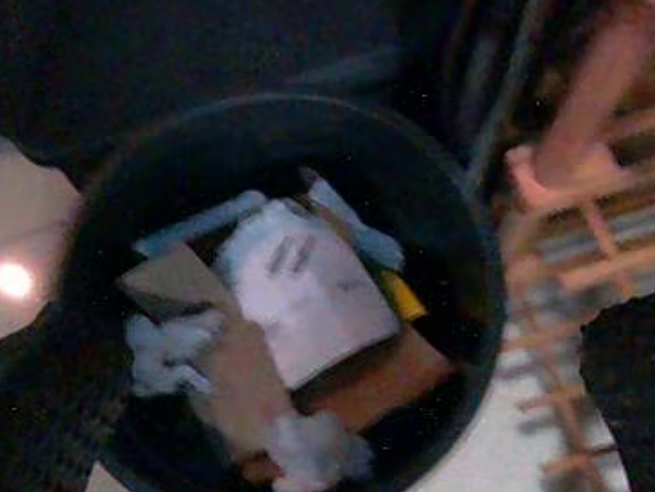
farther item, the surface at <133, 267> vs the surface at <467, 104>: surface at <133, 267>
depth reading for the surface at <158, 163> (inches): 16.9
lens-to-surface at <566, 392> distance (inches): 22.1
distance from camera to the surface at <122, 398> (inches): 4.0
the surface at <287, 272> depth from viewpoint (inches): 18.5
